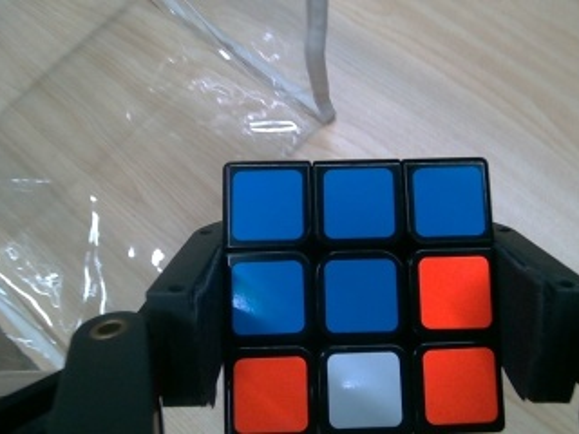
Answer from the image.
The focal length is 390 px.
The spot at pixel (x=181, y=190) — depth? Give it in millimeters. A rough figure will do. Number only. Answer: 281
Give the depth of the spot at pixel (x=288, y=91) relative to the camera. Give it in millimeters. A rough figure will do. Number only. Answer: 293
What is the Euclidean distance between the spot at pixel (x=288, y=91) and the spot at pixel (x=100, y=331)? Give it in millimeters. A rough figure will do. Number only. Answer: 254
I need the actual distance from the spot at pixel (x=203, y=320) to the spot at pixel (x=507, y=342), not the on-screen one. Give it in millimeters. A rough figure will do. Number only. Answer: 62
Could you estimate how far the spot at pixel (x=507, y=342) is from the camera? Give it in millimeters. A rough figure will do. Number only. Answer: 78
Find out if the spot at pixel (x=93, y=207) is farther than 140 mm from the camera Answer: Yes
Which is farther from the spot the photo was taken from, the spot at pixel (x=51, y=228) or the spot at pixel (x=100, y=331)? Answer: spot at pixel (x=51, y=228)
Depth of the spot at pixel (x=203, y=320) from the viewer? Give it in millimeters. A rough figure will do. Number only. Answer: 73
